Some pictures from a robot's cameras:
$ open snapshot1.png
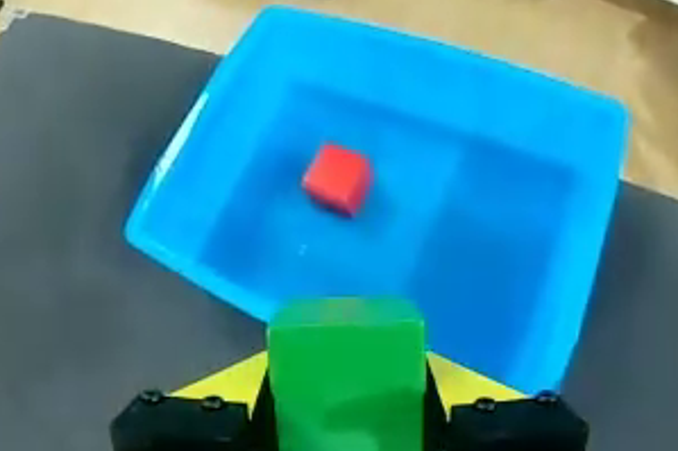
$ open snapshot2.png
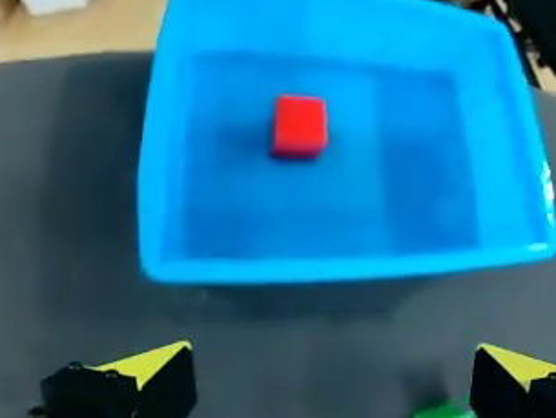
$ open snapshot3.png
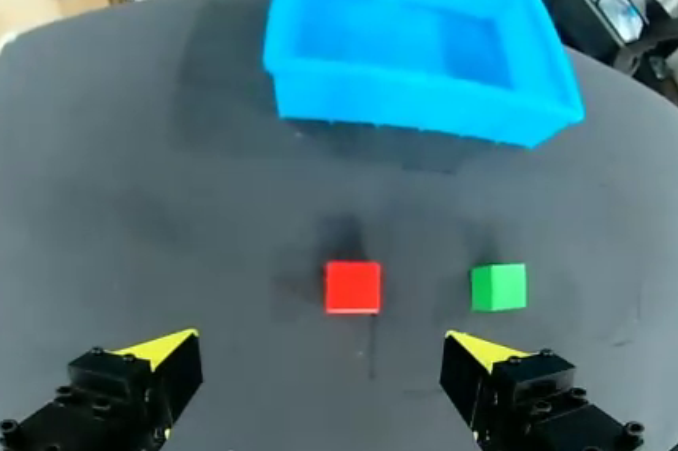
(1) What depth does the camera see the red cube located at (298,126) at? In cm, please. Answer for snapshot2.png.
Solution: 21.7 cm
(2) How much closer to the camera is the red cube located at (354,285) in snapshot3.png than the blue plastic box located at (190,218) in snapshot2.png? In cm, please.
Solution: 3.0 cm
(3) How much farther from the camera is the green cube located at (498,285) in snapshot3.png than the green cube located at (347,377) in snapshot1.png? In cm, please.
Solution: 9.7 cm
